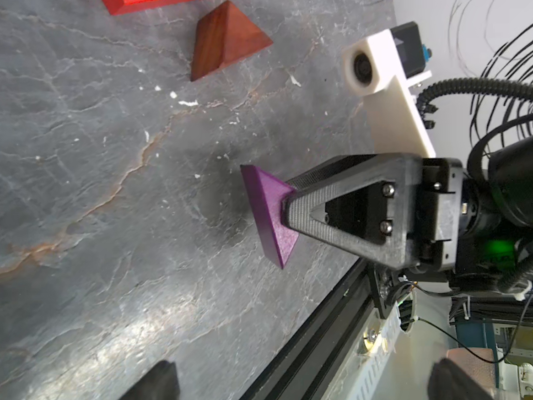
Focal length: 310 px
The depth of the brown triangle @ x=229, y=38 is 18 cm.
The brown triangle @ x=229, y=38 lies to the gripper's left.
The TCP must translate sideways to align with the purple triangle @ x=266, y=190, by 2 cm left.
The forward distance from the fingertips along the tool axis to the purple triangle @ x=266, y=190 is 8 cm.
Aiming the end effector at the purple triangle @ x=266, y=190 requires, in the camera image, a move up.
